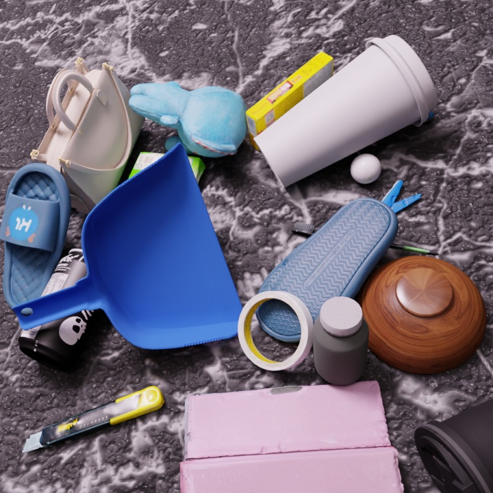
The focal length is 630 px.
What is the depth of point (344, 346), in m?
0.670
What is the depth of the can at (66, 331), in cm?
82.3
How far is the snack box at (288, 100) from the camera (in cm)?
91.8
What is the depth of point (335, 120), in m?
0.784
